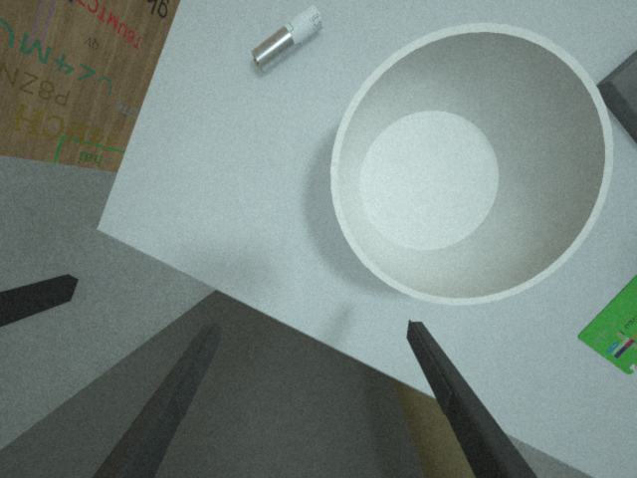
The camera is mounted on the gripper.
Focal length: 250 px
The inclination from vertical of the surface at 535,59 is 4°.
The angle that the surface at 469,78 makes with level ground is 70°.
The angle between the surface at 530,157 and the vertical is 23°.
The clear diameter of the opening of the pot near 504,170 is 5.2 inches.
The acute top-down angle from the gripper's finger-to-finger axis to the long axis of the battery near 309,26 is 33°.
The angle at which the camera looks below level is 82°.
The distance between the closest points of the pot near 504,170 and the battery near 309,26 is 2.6 inches.
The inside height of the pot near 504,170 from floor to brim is 2.1 inches.
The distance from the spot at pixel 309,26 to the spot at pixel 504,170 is 6.5 inches.
